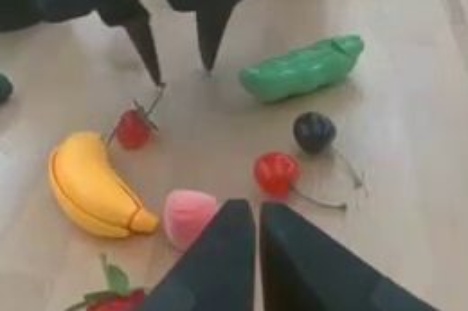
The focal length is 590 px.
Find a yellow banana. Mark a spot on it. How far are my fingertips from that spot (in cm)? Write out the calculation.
Where the fingertips would meet: pixel (256, 243), depth ≈ 10.9 cm
Yellow banana: pixel (99, 202), depth ≈ 31.7 cm
Ahead = object depth − fingertip depth = 31.7 − 10.9 = 20.8 cm
Right of the fingertips ≈ -6.5 cm
Down from the fingertips ≈ 1.3 cm
Total distance = √(ahead² + right² + down²) = √(20.8² + (-6.5)² + 1.3²) = 21.8 cm
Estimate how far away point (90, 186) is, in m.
0.321
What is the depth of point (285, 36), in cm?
47.6
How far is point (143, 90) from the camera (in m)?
0.446
